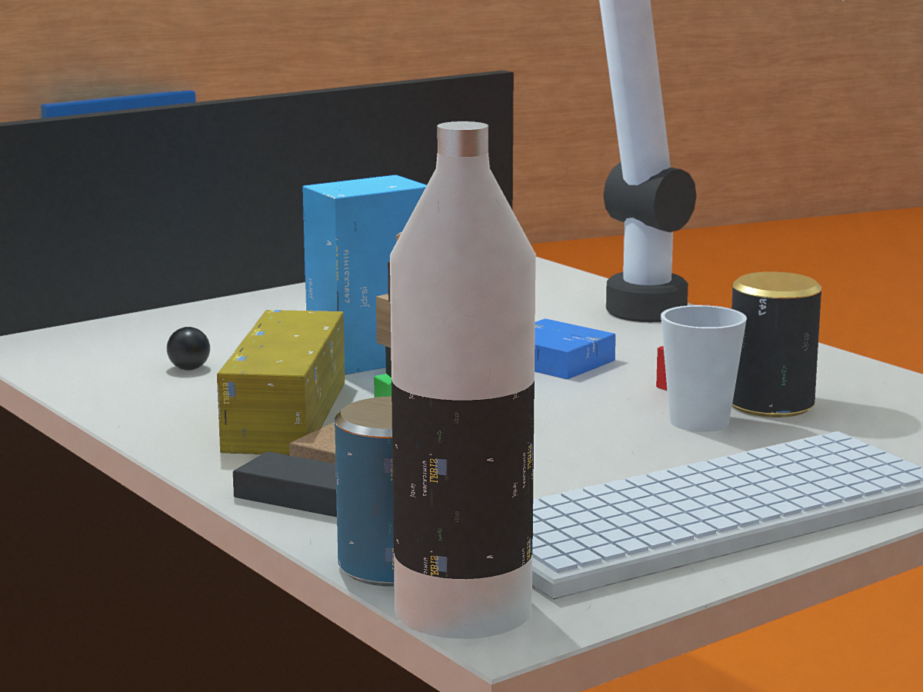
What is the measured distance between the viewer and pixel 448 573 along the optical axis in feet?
3.522

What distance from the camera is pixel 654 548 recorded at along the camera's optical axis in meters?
1.183

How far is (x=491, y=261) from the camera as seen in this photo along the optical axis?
102.3 cm

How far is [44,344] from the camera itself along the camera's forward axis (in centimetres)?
169.6

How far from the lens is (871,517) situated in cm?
127.0

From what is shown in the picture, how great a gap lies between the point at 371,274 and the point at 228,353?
175 mm

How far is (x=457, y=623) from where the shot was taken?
3.551 ft

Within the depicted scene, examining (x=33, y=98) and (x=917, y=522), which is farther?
(x=33, y=98)

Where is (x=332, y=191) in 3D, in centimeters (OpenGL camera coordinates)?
(-11.5, 13.8, -157.5)

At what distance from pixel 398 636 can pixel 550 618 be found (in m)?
0.096

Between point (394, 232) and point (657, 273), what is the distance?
1.027 feet

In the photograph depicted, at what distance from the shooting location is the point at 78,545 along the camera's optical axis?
5.995 feet

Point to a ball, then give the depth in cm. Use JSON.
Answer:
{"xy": [188, 348], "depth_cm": 159.2}

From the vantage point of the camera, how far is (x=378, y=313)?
1477 millimetres

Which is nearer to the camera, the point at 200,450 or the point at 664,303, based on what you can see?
the point at 200,450

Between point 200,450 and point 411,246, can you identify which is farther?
point 200,450

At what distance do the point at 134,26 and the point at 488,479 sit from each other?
3.311m

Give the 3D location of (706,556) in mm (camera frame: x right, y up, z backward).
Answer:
(166, -143, -1196)
